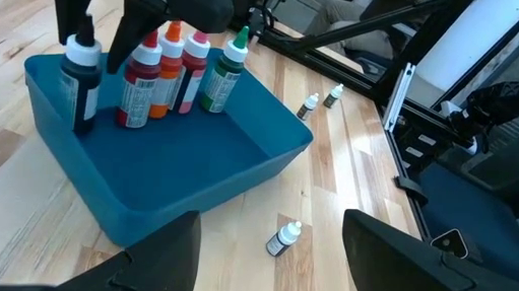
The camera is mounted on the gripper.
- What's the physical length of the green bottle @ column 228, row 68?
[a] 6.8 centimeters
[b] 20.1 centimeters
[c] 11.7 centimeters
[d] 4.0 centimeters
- [c]
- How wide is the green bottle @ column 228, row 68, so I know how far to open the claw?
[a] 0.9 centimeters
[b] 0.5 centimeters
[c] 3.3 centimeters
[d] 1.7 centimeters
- [c]
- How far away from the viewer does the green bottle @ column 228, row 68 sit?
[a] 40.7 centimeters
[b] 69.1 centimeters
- [a]
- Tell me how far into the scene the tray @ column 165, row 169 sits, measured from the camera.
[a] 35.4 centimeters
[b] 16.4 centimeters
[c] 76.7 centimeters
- [a]
